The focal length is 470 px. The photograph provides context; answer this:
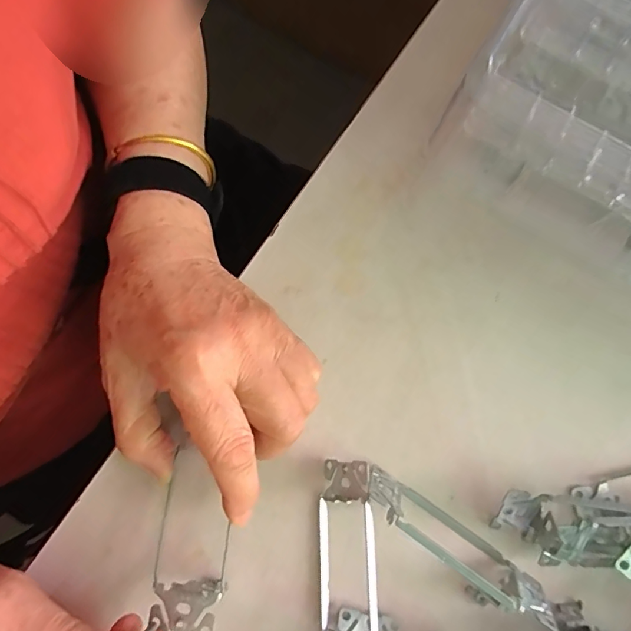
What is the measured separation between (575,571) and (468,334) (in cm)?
13.7

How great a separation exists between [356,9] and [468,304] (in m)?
0.940

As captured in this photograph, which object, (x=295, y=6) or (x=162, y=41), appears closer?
(x=162, y=41)

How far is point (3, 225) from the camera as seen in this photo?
0.592 feet

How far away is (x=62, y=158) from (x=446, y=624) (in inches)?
11.54

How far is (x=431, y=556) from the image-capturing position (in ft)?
0.830

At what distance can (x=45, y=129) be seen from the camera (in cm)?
17.7

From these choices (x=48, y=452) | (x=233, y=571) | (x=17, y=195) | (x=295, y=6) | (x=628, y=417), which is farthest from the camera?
(x=295, y=6)

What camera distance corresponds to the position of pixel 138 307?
222mm

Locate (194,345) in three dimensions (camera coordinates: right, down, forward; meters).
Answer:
(-0.054, 0.013, 0.205)

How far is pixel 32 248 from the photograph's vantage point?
209 mm

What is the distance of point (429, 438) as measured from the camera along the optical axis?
26.6 cm

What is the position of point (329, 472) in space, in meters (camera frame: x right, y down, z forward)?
(0.008, 0.087, 0.259)

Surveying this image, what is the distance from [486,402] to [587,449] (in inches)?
2.39

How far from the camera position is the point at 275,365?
9.09 inches

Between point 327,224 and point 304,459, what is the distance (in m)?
0.142

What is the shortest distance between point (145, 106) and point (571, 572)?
34.8 cm

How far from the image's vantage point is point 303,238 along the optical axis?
29.3cm

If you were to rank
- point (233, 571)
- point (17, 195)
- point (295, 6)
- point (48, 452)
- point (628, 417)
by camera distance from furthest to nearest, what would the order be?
point (295, 6)
point (48, 452)
point (628, 417)
point (233, 571)
point (17, 195)

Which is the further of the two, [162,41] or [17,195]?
[162,41]

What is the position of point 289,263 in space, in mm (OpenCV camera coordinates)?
(-16, -32, 289)

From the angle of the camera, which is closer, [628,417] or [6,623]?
[6,623]

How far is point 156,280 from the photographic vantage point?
226 mm
